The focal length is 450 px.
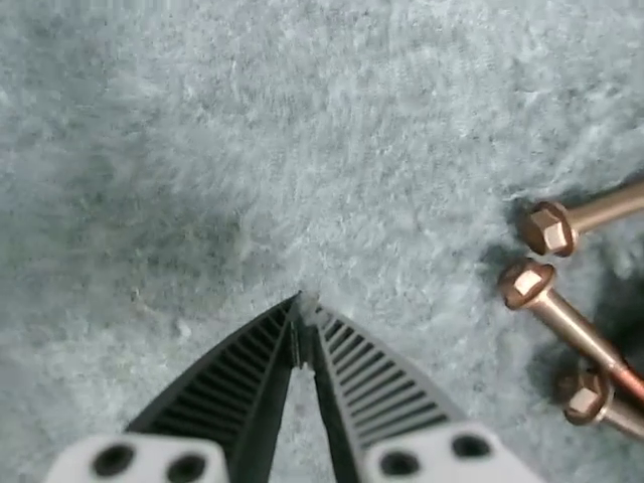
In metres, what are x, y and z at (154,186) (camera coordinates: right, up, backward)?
(-0.062, 0.020, -0.168)

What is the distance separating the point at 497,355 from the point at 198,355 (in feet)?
0.35

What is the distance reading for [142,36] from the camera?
171mm

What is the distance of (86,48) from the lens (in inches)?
6.75

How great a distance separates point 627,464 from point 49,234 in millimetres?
224

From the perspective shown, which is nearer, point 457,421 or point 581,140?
point 457,421

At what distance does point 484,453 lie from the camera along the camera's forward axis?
0.243 ft

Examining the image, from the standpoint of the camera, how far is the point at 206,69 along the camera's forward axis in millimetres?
169

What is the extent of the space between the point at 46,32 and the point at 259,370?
0.16 m

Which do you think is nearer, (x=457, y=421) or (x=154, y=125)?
(x=457, y=421)

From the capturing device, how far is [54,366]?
0.17 metres

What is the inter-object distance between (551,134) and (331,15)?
0.09 metres

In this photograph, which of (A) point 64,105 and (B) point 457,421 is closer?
(B) point 457,421

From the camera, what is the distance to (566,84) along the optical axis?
0.16 metres

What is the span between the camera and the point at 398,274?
6.44 inches

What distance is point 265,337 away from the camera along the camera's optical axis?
0.373 ft

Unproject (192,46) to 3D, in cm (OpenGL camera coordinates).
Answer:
(-4.8, 7.2, -17.0)

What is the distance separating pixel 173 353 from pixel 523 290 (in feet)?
0.41

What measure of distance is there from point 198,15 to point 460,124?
0.10 meters

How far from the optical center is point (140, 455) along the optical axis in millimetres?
72

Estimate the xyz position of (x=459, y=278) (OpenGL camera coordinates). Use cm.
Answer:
(4.9, -1.4, -16.3)
